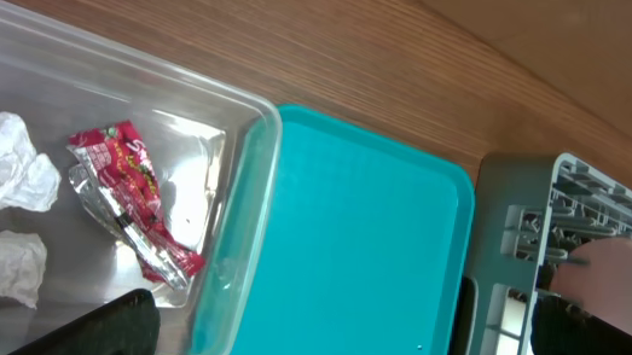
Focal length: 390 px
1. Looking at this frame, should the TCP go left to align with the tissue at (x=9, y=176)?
Yes
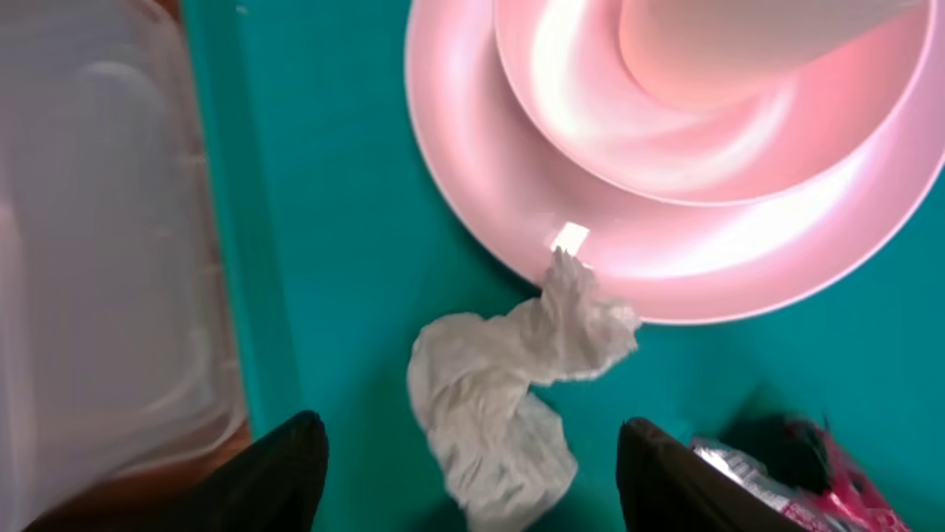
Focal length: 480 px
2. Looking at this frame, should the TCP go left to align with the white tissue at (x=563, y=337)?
No
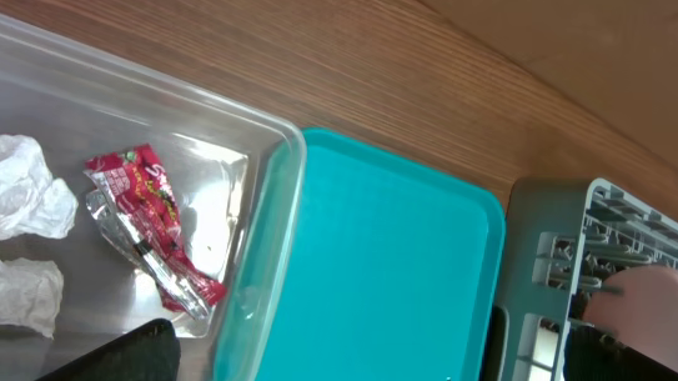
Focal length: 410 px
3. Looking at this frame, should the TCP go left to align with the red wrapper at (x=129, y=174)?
Yes
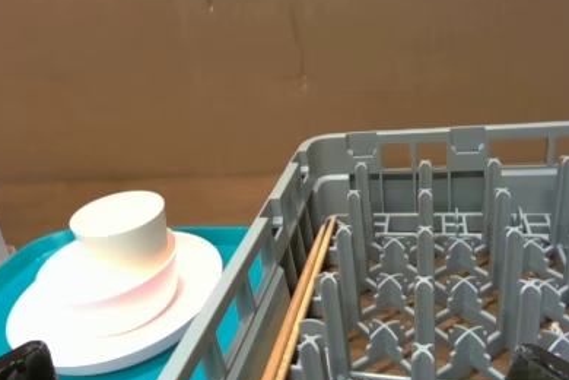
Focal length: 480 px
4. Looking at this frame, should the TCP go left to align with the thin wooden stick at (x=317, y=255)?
No
